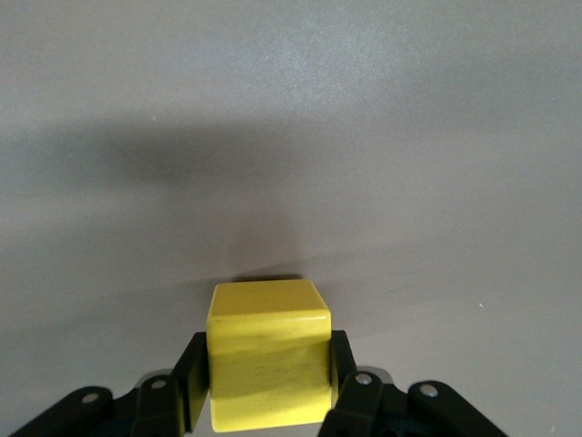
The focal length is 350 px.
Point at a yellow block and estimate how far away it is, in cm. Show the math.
Pixel: (267, 327)
Opposite edges: (209, 358), (328, 352)
Span in the image = √((328 − 209)² + (358 − 352)²) = 119 px
True span ≈ 4.7 cm
Distance from the camera = focal length × true span / span in the image = 350 × 4.7 / 119 = 13.8 cm
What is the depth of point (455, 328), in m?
0.217
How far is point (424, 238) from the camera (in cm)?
19.7
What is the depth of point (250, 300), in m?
0.153
